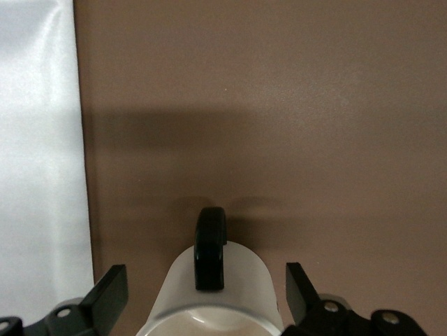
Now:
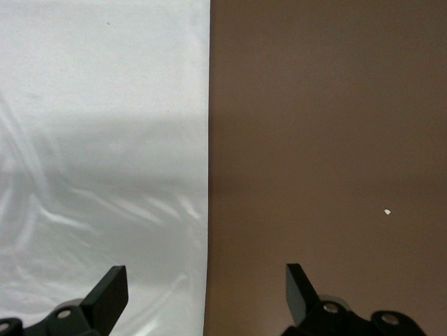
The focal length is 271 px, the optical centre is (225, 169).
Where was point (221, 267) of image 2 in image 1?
out of view
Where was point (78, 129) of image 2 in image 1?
out of view
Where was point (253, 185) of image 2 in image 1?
out of view
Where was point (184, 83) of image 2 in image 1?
[43, 205]
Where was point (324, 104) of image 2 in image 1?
[303, 244]
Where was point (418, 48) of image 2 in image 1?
out of view
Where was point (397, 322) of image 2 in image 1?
on the gripper
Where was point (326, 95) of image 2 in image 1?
[307, 229]
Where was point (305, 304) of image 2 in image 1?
on the gripper
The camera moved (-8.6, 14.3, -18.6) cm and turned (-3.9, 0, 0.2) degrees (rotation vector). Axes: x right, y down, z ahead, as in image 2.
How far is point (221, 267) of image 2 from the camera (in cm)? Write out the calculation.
Match in image 1: out of view, so can't triangulate
Depth ≈ 48.7 cm
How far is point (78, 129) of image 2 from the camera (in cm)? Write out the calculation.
Match in image 1: out of view, so can't triangulate
Depth ≈ 43.1 cm
